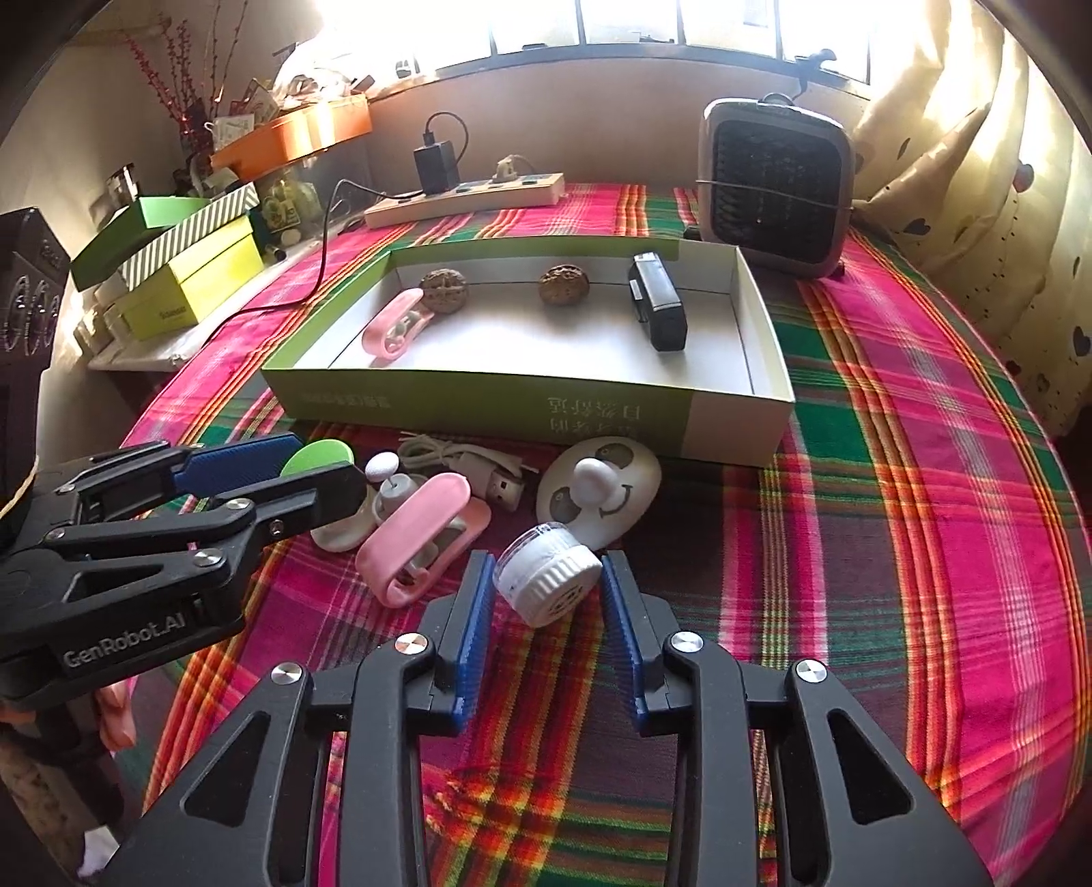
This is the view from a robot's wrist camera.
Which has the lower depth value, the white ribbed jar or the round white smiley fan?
the white ribbed jar
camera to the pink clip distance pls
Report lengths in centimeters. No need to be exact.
Its depth is about 12 cm.
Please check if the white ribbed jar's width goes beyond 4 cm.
no
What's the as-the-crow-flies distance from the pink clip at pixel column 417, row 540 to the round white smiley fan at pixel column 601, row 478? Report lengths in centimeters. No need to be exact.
My estimate is 6 cm.
